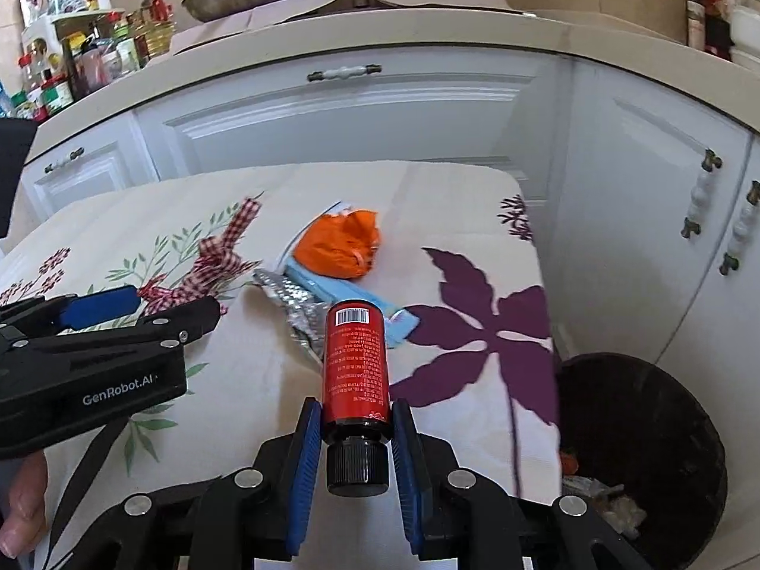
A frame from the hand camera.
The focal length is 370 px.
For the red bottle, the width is 0.9in.
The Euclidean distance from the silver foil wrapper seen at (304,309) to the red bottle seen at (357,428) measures 3.4in.
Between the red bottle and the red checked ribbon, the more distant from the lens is the red checked ribbon.
